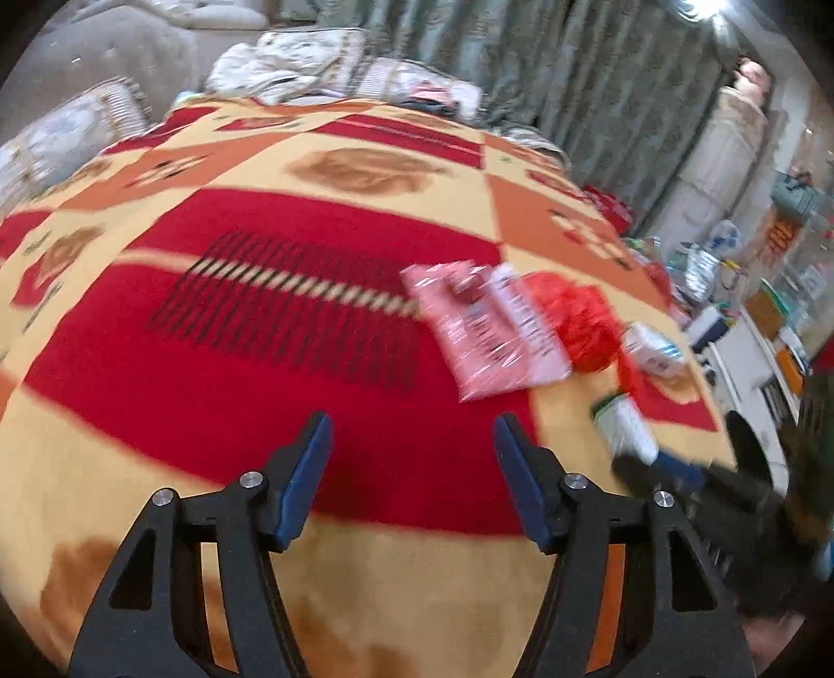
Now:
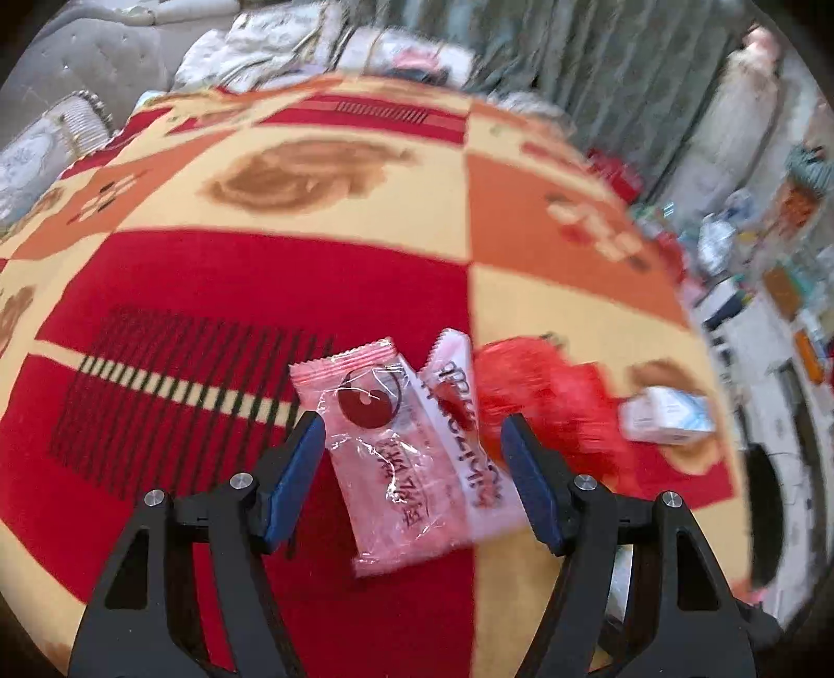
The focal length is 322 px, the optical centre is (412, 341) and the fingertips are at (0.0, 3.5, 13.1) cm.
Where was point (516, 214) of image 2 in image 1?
[529, 218]
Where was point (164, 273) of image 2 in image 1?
[269, 216]
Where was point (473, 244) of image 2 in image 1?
[501, 232]
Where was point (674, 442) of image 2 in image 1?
[658, 372]
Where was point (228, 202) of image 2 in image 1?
[313, 180]
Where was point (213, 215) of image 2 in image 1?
[302, 186]
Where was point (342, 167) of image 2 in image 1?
[398, 171]
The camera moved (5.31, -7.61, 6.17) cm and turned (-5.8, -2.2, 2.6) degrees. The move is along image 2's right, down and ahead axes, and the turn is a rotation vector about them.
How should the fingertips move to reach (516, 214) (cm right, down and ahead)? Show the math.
In image 1: (529, 218)
Lens distortion: too large to triangulate
Depth: about 29.1 cm
Right of the camera: about 10.4 cm
Down from the camera: about -12.6 cm
Offset = (right, down, depth) - fingertips = (10.4, -12.6, 29.1) - (0.0, 3.5, 13.1) = (10.4, -16.1, 16.0) cm
Between the fingers? no
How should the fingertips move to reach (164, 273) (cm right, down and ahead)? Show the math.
In image 1: (269, 216)
Lens distortion: too large to triangulate
Depth: about 16.7 cm
Right of the camera: about -16.8 cm
Down from the camera: about -4.6 cm
Offset = (right, down, depth) - fingertips = (-16.8, -4.6, 16.7) - (0.0, 3.5, 13.1) = (-16.8, -8.1, 3.6) cm
Between the fingers? no
